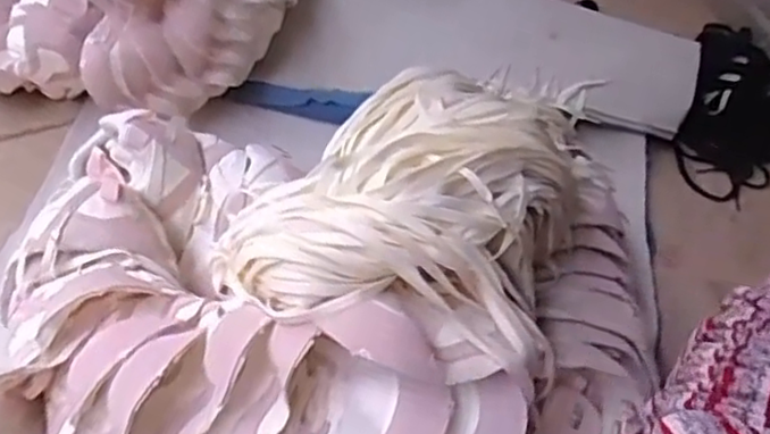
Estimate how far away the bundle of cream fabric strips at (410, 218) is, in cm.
61.5
